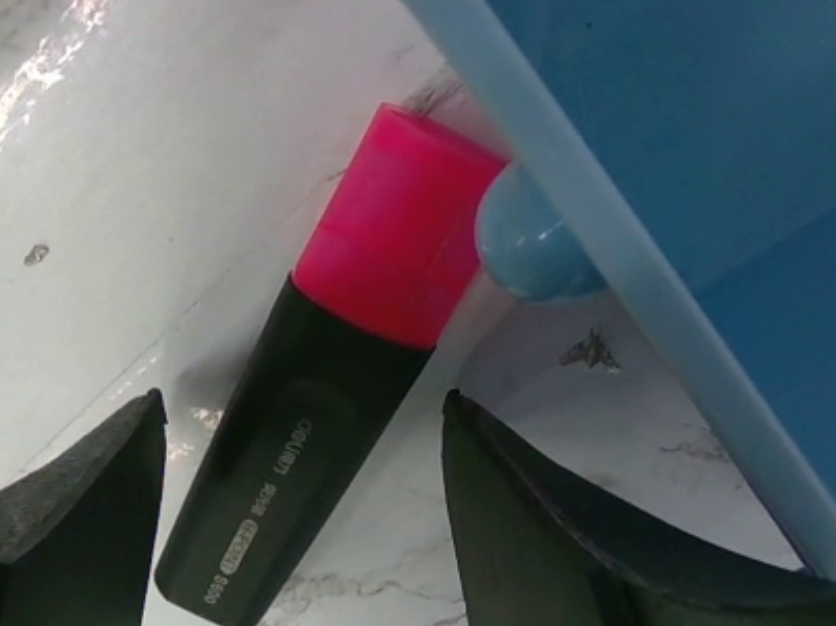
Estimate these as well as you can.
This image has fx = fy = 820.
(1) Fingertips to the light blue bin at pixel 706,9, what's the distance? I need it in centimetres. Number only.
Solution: 9.3
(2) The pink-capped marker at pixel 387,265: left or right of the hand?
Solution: right
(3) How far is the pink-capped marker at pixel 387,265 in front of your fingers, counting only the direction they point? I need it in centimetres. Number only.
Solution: 0.7
